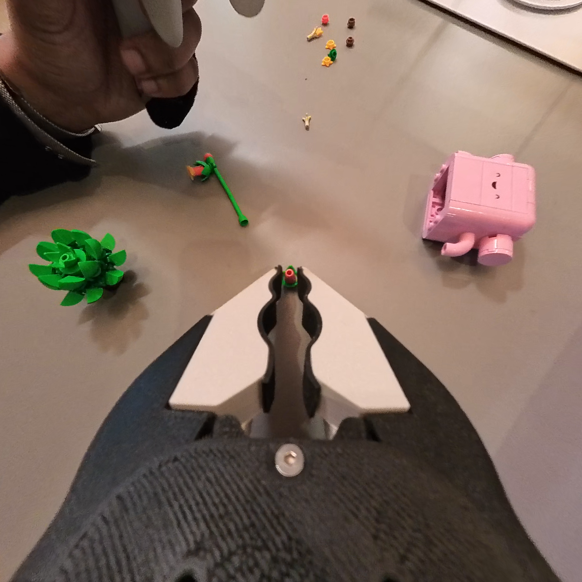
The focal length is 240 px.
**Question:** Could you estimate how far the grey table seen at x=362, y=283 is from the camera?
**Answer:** It's about 0.163 m away.

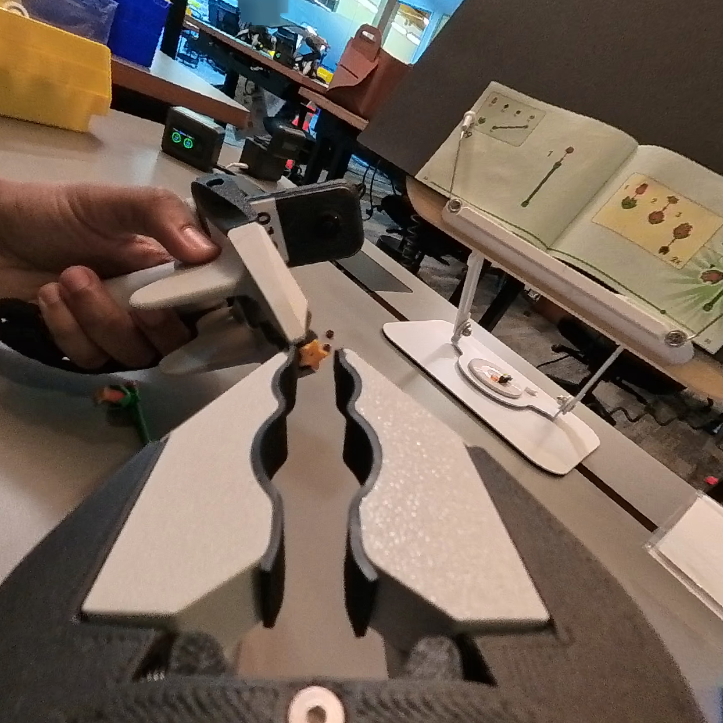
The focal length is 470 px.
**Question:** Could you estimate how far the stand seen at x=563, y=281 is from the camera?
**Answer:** It's about 0.374 m away.

